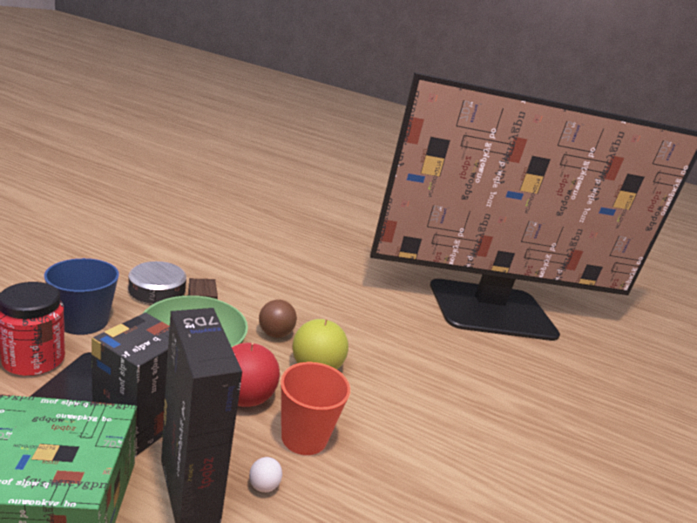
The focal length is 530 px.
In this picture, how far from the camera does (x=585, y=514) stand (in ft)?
2.004

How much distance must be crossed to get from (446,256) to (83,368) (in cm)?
59.8

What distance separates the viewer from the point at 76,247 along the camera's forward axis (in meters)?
0.910

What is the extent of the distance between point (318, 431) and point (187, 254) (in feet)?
1.655

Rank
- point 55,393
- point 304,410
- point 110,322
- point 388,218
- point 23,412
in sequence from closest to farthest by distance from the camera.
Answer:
point 23,412 < point 304,410 < point 55,393 < point 110,322 < point 388,218

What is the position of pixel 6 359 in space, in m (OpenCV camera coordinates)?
(-0.395, 0.113, 0.614)

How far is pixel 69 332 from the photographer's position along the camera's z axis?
70.8cm

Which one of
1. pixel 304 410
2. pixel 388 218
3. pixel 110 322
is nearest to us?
pixel 304 410

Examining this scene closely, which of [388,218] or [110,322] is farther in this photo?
[388,218]

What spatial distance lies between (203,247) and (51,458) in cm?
59.1

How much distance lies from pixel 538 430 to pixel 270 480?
1.280ft

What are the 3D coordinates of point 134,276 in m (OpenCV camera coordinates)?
(-0.323, 0.023, 0.801)

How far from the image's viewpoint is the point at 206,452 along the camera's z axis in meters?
0.450

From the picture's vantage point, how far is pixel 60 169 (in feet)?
3.940

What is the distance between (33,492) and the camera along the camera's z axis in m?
0.414

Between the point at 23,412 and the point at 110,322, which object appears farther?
the point at 110,322

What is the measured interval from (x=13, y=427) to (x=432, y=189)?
661mm

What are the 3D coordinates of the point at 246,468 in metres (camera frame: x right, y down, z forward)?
(-0.110, 0.223, 0.573)

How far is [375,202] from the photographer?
4.702ft

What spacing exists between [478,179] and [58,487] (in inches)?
28.27

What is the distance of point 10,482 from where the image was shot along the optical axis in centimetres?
41.8

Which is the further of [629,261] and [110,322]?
[629,261]

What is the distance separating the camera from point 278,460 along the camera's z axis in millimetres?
591
